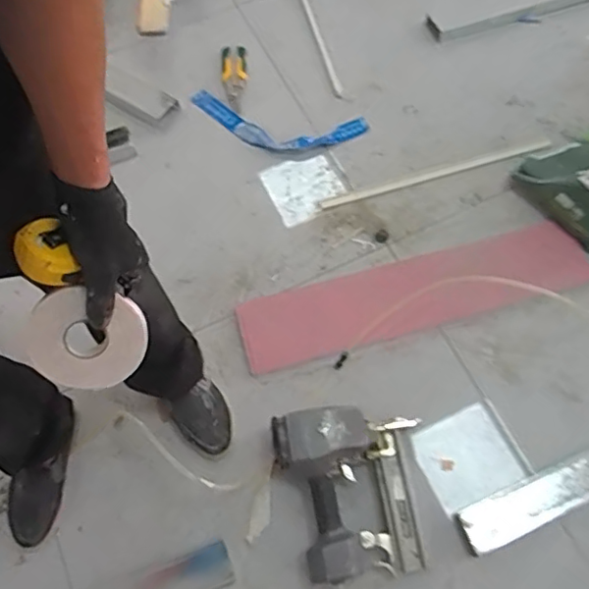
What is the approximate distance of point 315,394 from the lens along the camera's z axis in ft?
3.489

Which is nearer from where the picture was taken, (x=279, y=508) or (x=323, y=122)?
(x=279, y=508)

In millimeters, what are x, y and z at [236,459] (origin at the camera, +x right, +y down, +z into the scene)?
(-101, 286, 1017)

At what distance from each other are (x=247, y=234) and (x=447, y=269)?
40.6 cm

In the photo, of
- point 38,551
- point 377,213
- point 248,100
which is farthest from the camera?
point 248,100

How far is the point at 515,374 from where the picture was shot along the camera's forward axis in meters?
1.029

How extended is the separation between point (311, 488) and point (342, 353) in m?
0.244

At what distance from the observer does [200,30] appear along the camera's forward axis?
4.609 ft

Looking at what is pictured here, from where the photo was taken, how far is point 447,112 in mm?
1295

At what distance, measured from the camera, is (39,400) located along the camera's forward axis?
0.954 metres

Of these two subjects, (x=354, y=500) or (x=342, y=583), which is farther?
(x=354, y=500)

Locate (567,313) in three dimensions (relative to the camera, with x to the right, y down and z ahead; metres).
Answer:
(0.488, 0.034, 1.049)

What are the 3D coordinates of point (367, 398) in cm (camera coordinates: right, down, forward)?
(13.1, 18.5, 105.0)

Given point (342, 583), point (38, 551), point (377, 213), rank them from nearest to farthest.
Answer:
point (342, 583) → point (38, 551) → point (377, 213)

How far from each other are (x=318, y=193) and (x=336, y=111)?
8.22 inches

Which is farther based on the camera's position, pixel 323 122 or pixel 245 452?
pixel 323 122

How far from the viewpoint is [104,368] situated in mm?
574

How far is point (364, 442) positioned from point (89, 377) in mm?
512

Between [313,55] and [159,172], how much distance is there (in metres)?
0.455

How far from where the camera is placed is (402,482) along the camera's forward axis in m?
0.951

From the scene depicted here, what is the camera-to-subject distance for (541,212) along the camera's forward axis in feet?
3.749

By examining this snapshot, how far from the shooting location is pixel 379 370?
107.2 centimetres

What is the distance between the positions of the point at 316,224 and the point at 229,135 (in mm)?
296
